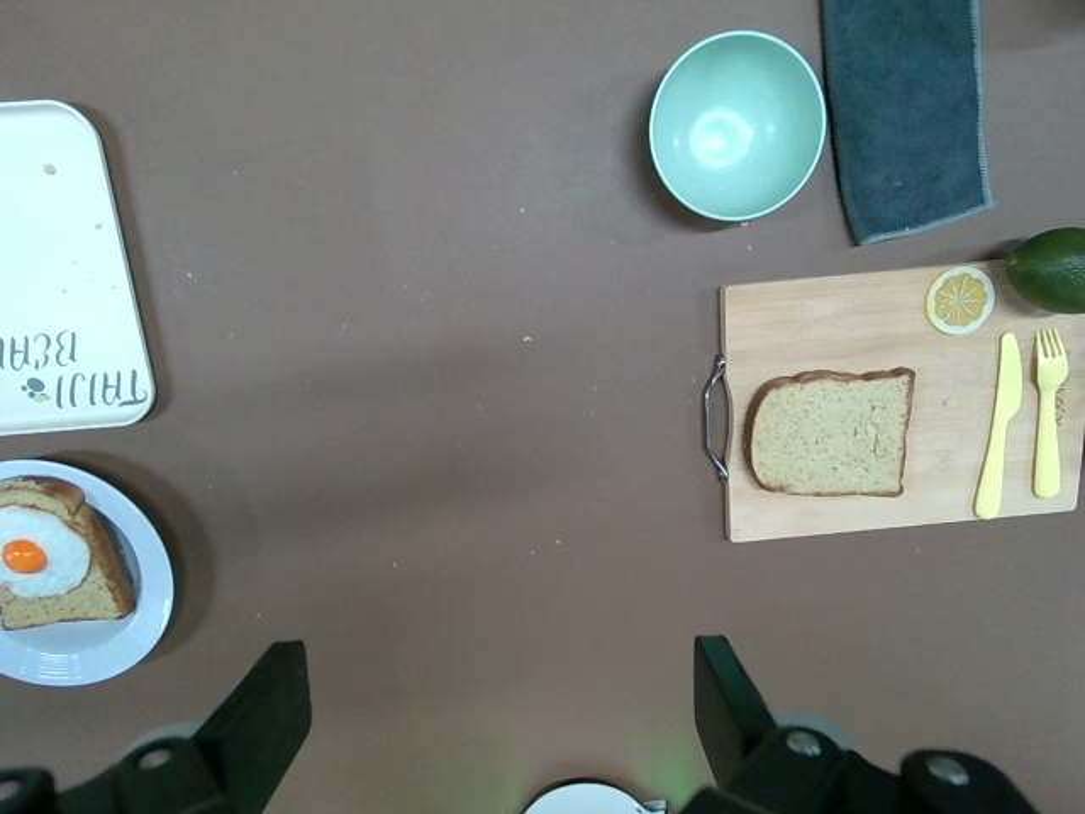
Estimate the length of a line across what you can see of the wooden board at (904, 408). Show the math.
True span ~ 23.8 cm
Endpoints: (891, 271), (915, 525)
Span in pixels = sqrt((915 - 891)**2 + (525 - 271)**2) = 255 px
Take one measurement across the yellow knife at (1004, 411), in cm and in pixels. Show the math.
True span ~ 16.7 cm
Endpoints: (987, 517), (1016, 338)
Span in pixels = sqrt((1016 - 987)**2 + (517 - 338)**2) = 181 px
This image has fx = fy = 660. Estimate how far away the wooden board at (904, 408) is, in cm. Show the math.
Distance = focal length * true span / span in pixels = 660 * 23.8 / 255 = 61.6 cm
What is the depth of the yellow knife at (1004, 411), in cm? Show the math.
Distance = focal length * true span / span in pixels = 660 * 16.7 / 181 = 60.9 cm
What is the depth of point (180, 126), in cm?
52.3
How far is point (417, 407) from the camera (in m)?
0.583
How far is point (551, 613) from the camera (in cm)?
63.3
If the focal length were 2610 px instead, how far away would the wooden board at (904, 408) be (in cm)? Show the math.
Distance = focal length * true span / span in pixels = 2610 * 23.8 / 255 = 243.6 cm
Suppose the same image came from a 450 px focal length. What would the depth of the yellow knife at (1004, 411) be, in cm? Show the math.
Distance = focal length * true span / span in pixels = 450 * 16.7 / 181 = 41.5 cm
